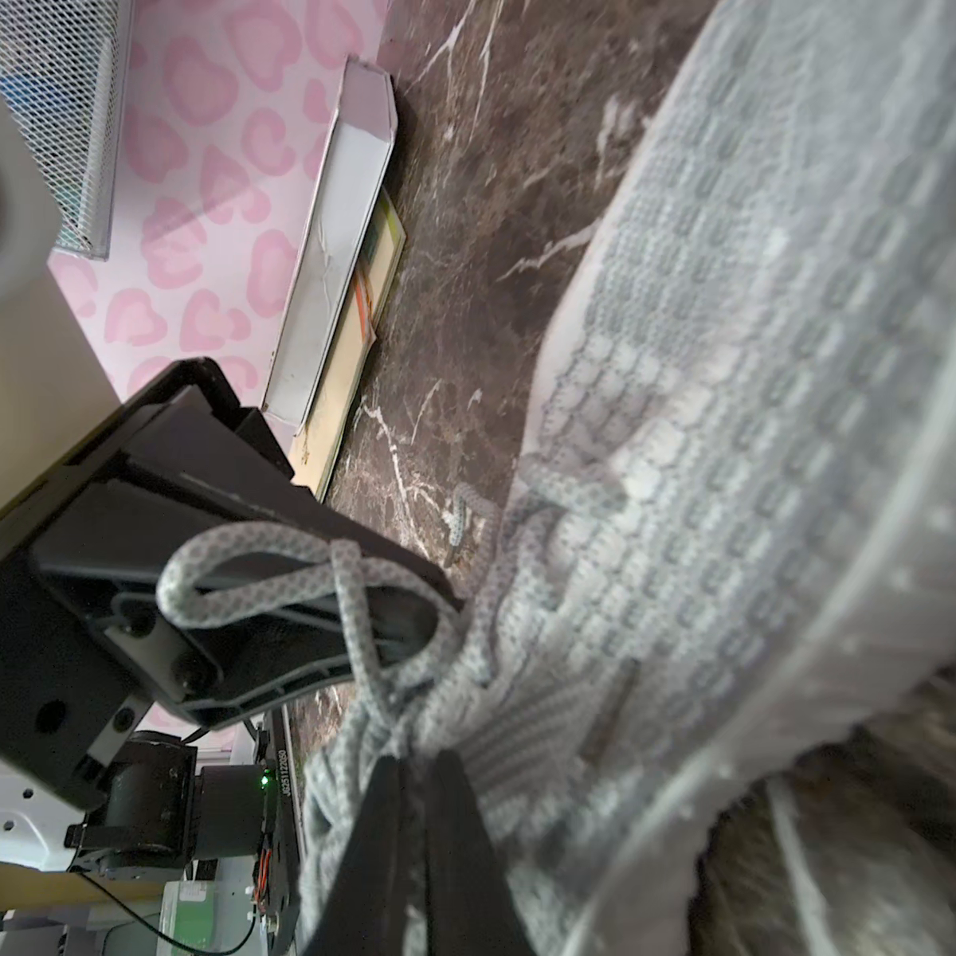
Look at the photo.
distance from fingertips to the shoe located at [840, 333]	9 cm
